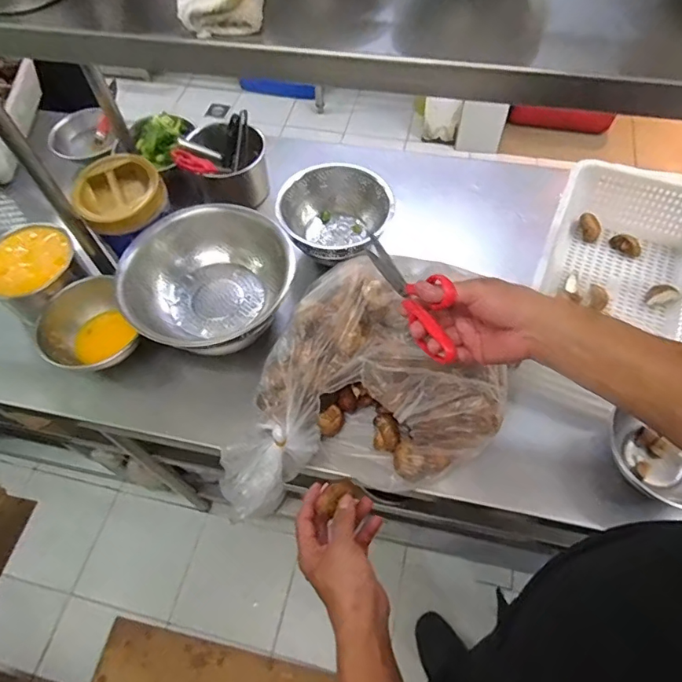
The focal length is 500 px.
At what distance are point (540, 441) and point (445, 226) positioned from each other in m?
0.530

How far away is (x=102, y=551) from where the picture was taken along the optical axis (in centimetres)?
158.2

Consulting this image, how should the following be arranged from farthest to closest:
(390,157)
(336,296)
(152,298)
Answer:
(390,157)
(152,298)
(336,296)

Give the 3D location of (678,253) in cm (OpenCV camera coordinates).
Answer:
(60.0, -15.6, 88.5)

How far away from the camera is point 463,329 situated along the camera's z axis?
57.4 cm

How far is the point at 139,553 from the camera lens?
156.4 centimetres

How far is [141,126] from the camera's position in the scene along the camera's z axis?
1.049 metres

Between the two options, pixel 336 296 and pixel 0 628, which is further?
pixel 0 628

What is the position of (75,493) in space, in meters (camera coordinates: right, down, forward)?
(-0.888, 0.509, 1.666)

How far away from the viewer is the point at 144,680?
140.4 centimetres

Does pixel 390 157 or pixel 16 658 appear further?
pixel 16 658

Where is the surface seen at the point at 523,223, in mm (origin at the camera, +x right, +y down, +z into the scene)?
(375, -241, 1023)

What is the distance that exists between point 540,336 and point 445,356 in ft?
0.322

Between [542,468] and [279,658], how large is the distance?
108.6 centimetres

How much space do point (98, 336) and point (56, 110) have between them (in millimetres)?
726

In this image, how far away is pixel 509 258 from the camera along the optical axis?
1062mm

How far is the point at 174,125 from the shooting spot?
3.331 ft

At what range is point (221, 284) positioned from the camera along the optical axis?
843mm

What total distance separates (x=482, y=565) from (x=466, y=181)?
1.066 m

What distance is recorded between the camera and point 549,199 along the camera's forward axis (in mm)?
1006

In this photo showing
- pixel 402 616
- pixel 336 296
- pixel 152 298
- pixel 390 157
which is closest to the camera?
pixel 336 296

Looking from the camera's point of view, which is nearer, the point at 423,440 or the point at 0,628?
the point at 423,440

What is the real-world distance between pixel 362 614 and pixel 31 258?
0.732 m
